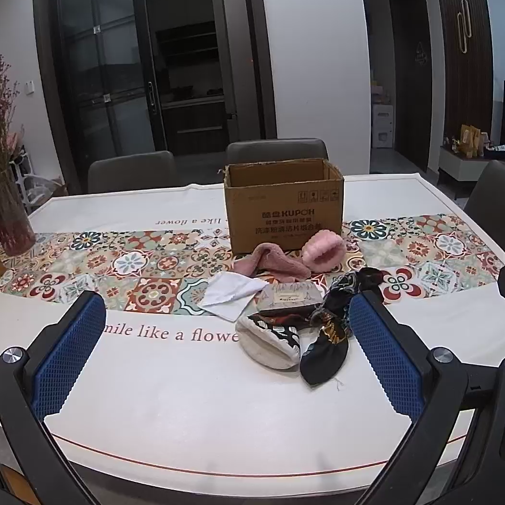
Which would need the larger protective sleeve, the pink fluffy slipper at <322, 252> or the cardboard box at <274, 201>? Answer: The cardboard box.
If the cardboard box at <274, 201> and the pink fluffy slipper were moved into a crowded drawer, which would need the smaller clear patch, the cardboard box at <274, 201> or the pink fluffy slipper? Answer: The pink fluffy slipper.
